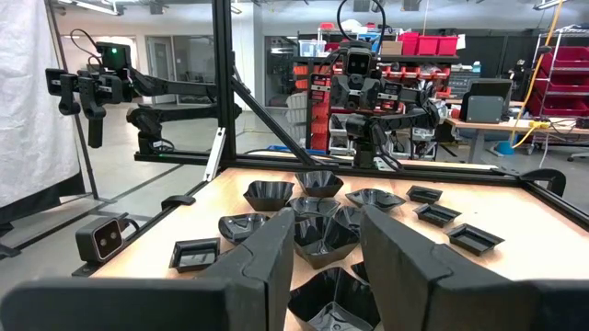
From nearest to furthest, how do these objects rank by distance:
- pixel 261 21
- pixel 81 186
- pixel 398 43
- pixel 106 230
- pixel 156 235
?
pixel 106 230 → pixel 156 235 → pixel 398 43 → pixel 81 186 → pixel 261 21

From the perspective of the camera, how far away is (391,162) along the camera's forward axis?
796mm

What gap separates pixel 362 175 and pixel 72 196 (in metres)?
3.015

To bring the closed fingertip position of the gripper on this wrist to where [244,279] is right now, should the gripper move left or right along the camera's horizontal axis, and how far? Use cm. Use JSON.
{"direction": "left", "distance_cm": 2.1}

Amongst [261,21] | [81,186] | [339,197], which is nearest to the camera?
[339,197]

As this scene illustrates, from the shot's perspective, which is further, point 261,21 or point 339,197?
point 261,21

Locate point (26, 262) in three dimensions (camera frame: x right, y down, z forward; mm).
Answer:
(-1696, 593, 1878)

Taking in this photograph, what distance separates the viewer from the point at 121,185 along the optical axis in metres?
3.076

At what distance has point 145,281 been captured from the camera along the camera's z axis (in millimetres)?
36

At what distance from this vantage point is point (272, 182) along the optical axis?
62.3 cm

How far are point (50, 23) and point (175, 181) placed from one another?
1.689m

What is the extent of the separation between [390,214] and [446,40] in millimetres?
1990

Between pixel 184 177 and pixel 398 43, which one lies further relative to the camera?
pixel 184 177

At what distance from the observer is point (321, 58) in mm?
2850

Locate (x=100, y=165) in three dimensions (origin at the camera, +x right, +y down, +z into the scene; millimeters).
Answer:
(-2360, -25, 3605)

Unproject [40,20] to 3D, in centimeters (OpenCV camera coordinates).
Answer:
(-195.9, -113.1, 229.6)

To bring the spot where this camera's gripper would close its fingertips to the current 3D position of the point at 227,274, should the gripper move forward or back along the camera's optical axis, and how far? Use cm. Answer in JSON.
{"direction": "back", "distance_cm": 4.9}

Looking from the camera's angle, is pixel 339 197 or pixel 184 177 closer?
pixel 339 197

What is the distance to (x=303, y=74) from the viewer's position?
3.011m

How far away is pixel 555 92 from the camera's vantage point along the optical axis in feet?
11.562

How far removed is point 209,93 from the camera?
2.614ft

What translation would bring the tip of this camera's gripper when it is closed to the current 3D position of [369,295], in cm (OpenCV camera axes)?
(6.7, 11.7, 21.0)

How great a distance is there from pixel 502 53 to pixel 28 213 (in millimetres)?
5070

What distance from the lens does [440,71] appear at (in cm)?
211.9

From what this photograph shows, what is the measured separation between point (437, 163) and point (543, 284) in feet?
2.975

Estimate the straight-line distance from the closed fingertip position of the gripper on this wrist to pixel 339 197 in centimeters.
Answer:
52.9

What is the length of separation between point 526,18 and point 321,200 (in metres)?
4.814
